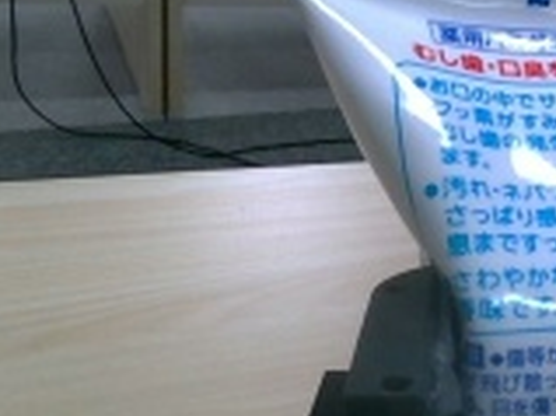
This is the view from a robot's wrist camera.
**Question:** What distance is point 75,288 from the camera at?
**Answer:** About 37.5 cm.

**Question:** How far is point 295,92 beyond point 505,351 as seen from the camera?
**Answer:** About 156.1 cm.

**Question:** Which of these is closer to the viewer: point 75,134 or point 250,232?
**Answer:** Point 250,232.

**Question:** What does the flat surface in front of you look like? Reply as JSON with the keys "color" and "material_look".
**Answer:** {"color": "light beige", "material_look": "wood grain"}

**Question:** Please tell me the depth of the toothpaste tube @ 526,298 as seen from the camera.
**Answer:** About 8.4 cm.

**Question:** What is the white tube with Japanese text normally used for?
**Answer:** Brushing teeth.

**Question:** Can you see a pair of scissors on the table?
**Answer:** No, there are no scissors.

